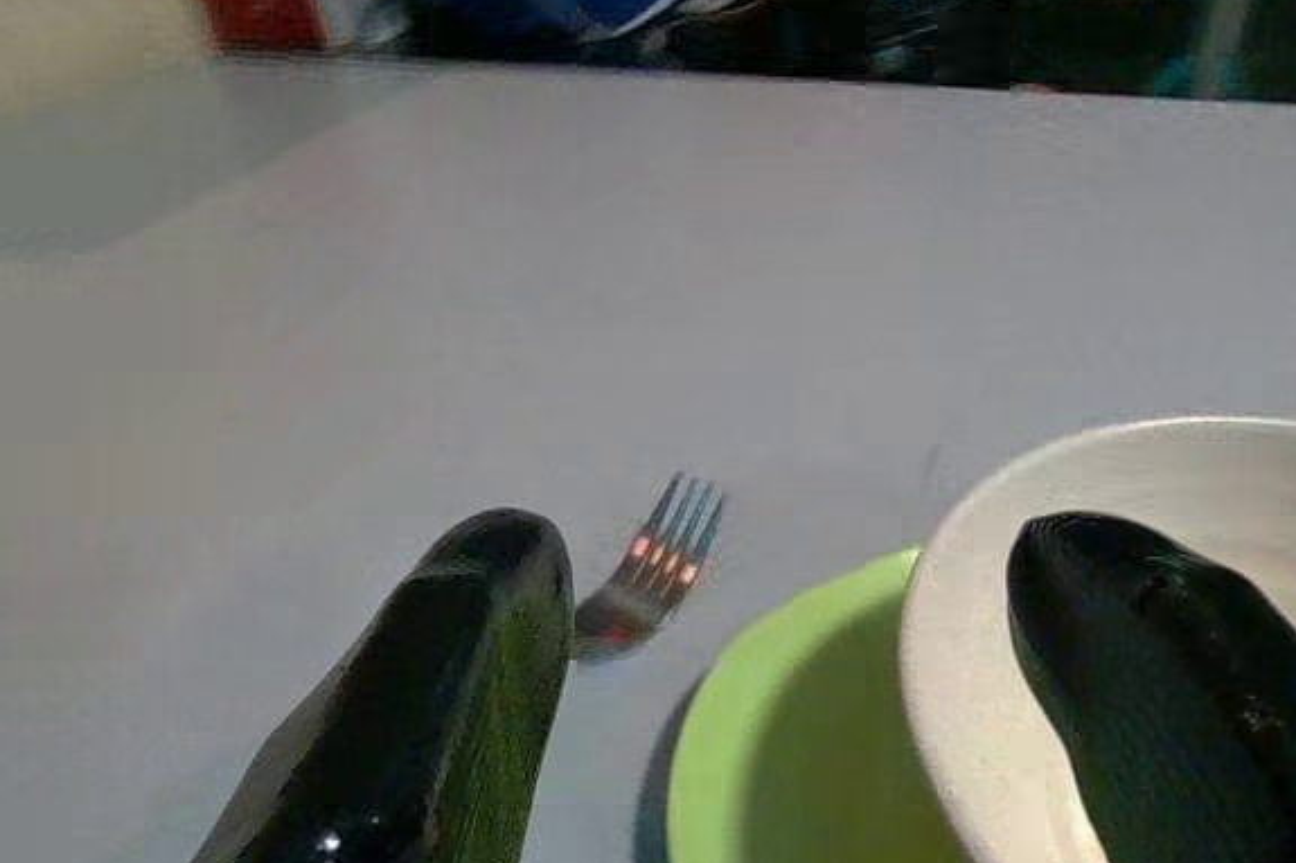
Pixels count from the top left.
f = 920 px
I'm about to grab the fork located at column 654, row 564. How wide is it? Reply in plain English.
The fork located at column 654, row 564 measures 22 millimetres across.

